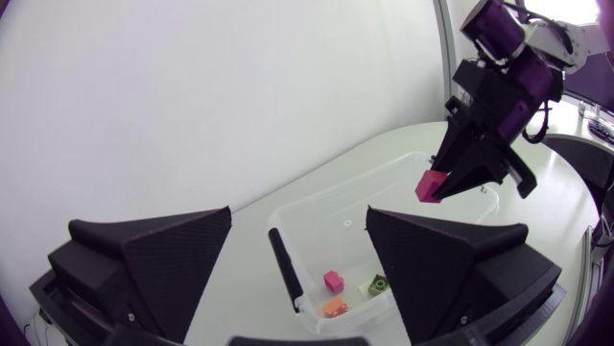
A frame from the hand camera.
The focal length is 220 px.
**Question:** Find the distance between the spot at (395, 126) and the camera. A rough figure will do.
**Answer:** ~38 inches

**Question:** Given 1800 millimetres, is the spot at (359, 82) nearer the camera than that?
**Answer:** Yes

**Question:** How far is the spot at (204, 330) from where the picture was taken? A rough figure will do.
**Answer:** ~11 inches

